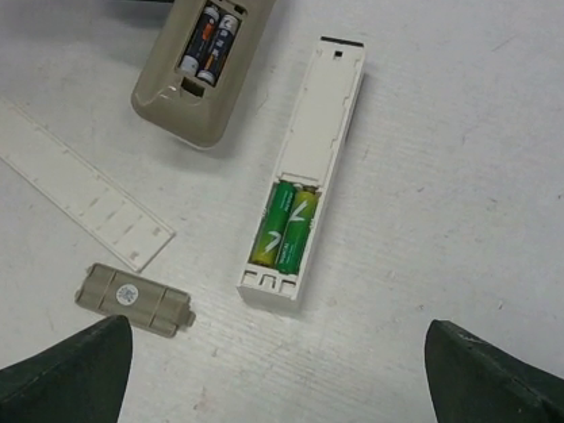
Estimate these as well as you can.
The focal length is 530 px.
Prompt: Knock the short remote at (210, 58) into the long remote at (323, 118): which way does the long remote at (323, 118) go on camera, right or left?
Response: right

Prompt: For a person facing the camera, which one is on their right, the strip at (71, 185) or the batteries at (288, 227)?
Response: the strip

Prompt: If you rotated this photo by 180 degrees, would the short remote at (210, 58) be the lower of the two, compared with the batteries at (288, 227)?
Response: yes

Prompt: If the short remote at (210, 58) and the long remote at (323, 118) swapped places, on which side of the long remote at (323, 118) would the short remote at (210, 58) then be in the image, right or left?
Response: right

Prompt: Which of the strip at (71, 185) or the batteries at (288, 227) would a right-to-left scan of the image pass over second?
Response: the strip

